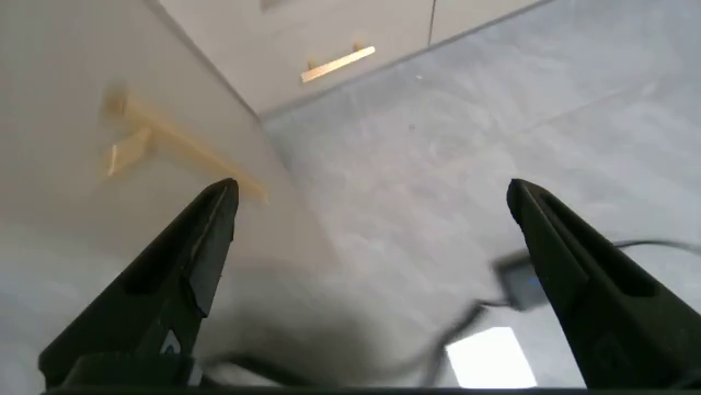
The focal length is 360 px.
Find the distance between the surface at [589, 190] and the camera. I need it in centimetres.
I'd say 78.3 cm.
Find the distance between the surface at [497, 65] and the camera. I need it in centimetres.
I'd say 88.7 cm.
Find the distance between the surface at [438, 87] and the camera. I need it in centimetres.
I'd say 89.6 cm.
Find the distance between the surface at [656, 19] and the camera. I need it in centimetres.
I'd say 84.9 cm.
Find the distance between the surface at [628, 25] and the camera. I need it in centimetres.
I'd say 85.7 cm.
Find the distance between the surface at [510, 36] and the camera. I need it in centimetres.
I'd say 90.5 cm.
